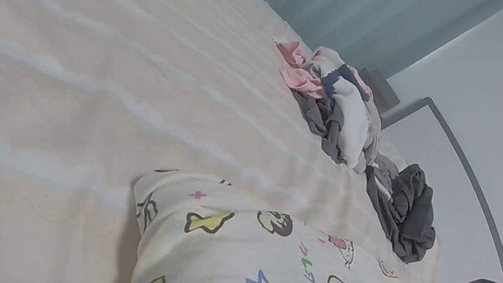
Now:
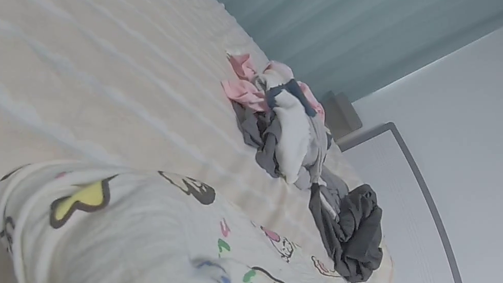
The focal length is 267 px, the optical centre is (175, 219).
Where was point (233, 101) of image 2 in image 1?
[293, 91]
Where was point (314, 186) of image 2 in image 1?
[369, 169]
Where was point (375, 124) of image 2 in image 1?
[413, 99]
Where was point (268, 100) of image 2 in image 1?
[326, 88]
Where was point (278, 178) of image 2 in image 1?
[341, 164]
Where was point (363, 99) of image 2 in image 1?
[397, 75]
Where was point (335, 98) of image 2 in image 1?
[369, 75]
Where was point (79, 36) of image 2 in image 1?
[167, 36]
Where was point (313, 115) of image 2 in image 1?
[367, 100]
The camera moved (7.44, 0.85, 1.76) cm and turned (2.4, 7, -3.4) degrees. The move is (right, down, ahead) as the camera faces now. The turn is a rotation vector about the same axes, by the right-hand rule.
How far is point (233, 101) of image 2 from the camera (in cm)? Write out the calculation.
Match in image 1: (293, 91)
Lens distortion: too large to triangulate
Depth ≈ 47.8 cm
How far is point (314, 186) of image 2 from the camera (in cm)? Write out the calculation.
Match in image 1: (369, 169)
Lens distortion: too large to triangulate
Depth ≈ 65.4 cm
